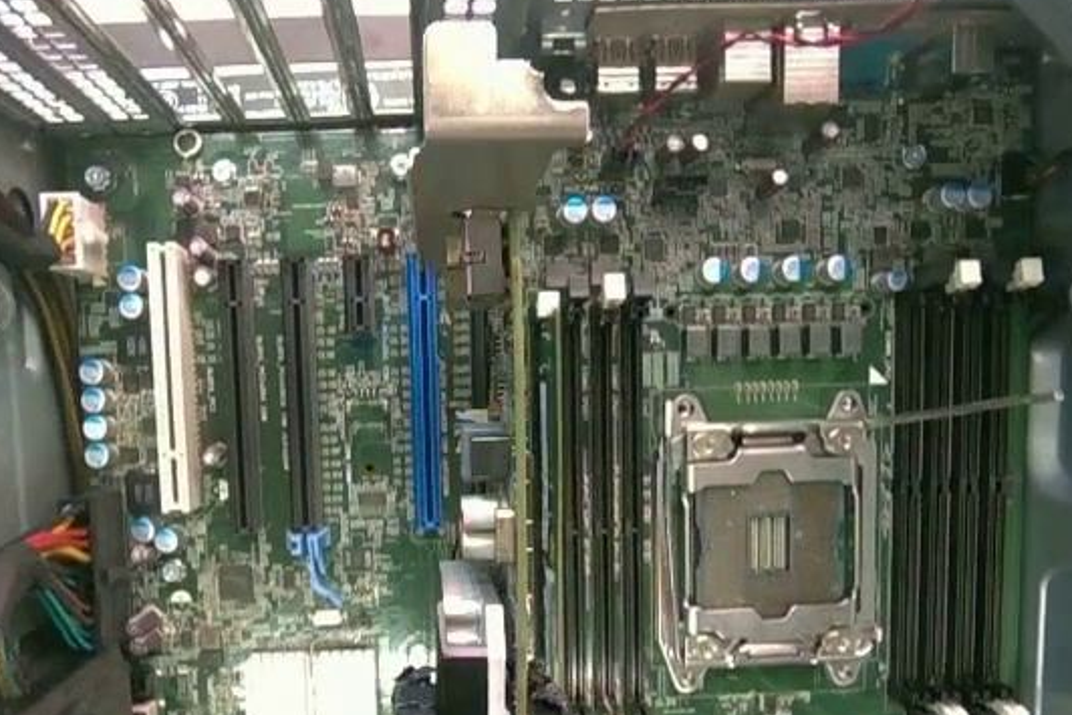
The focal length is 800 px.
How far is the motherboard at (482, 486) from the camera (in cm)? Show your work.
True size ≈ 30.4 cm
Edge pixels: (128, 506), (1020, 457)
Size in pixels = √((1020 − 128)² + (506 − 457)²) = 893 px
Depth = focal length × true size / size in pixels = 800 × 30.4 / 893 = 27.2 cm
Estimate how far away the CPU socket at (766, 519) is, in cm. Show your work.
True size ≈ 8.2 cm
Edge pixels: (764, 423), (770, 663)
Size in pixels = √((770 − 764)² + (663 − 423)²) = 240 px
Depth = focal length × true size / size in pixels = 800 × 8.2 / 240 = 27.3 cm
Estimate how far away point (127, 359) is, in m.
0.262
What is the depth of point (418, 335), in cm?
25.9
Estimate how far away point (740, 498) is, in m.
0.268
